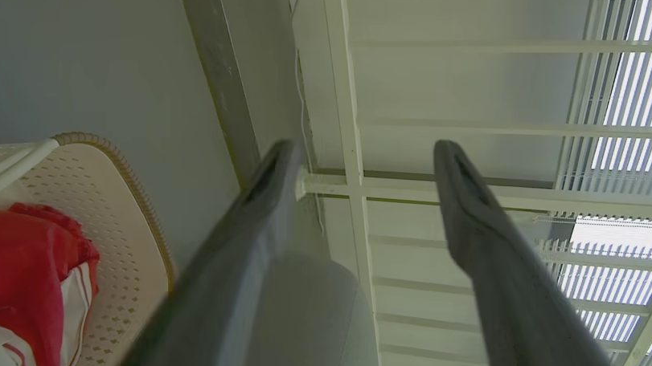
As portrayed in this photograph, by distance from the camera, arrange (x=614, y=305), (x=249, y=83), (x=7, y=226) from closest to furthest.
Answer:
(x=7, y=226), (x=249, y=83), (x=614, y=305)

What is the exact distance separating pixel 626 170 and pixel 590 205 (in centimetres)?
14.5

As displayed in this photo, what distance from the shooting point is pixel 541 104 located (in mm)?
1002

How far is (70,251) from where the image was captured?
451 millimetres

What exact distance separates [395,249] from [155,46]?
88.8 centimetres

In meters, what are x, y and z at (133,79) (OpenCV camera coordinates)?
(-0.292, -0.156, 0.592)

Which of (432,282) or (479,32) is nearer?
(479,32)

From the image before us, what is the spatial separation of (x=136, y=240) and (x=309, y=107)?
0.712 meters

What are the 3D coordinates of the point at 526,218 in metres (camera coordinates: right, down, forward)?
(0.540, 0.097, 1.041)

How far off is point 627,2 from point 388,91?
59.7 cm

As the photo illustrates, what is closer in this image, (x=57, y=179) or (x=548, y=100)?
(x=57, y=179)

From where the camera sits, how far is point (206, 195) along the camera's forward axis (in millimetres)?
810

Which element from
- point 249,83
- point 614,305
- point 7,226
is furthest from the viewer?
point 614,305

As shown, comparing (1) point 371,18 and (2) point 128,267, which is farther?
(1) point 371,18

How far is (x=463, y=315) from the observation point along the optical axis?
4.301 feet

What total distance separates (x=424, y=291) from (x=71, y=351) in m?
1.027

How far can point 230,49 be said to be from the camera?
2.341 ft

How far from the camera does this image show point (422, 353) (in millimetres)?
1480

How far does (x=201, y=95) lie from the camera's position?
0.756m

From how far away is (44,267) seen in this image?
1.335 ft

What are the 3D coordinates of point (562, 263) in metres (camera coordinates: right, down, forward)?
(0.660, 0.227, 1.085)

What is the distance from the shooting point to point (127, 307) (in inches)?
20.20

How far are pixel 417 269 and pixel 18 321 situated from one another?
3.426 ft
